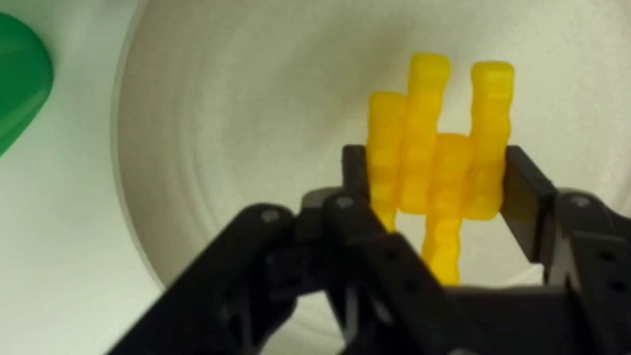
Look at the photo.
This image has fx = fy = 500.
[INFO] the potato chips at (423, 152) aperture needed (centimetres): 1
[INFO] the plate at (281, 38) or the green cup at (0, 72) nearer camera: green cup
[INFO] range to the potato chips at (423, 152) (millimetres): 159
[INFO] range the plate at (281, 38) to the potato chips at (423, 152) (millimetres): 84
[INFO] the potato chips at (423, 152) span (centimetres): 5
